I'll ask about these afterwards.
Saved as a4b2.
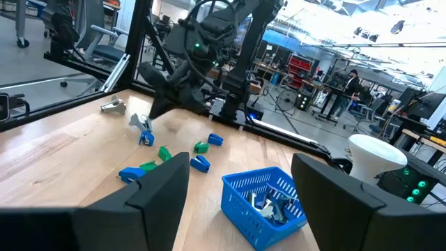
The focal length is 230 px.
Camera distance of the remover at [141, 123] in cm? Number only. 51.4
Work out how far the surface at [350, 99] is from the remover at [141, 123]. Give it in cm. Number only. 478.4
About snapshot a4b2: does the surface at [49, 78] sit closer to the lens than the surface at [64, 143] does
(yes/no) no
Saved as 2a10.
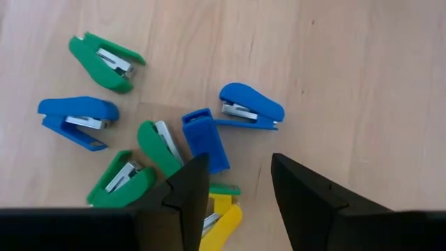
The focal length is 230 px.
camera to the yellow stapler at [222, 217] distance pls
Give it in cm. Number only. 12.8
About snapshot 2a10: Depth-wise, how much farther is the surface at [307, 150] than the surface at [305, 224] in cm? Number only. 7.3
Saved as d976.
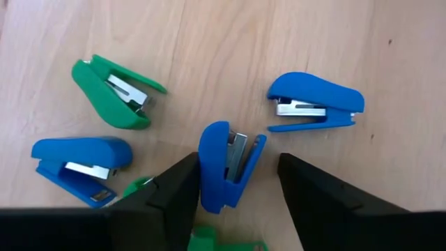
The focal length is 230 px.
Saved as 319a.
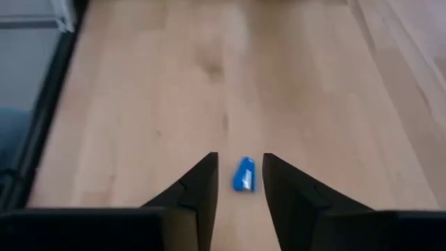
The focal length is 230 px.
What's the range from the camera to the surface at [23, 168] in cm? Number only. 27.1
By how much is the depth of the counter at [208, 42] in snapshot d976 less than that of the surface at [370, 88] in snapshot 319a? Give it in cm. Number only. 21.9
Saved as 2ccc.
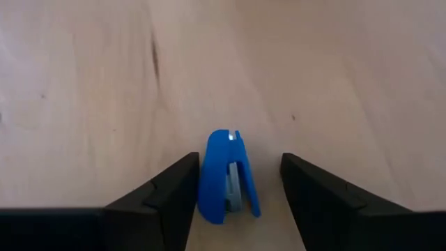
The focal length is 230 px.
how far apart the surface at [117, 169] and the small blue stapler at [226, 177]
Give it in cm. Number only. 5.6
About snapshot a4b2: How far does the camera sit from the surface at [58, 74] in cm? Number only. 281.8
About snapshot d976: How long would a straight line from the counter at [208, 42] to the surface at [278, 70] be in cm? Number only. 3.7
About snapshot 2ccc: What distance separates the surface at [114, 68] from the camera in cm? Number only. 12.6
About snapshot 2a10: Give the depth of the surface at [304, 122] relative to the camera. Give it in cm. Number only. 14.7
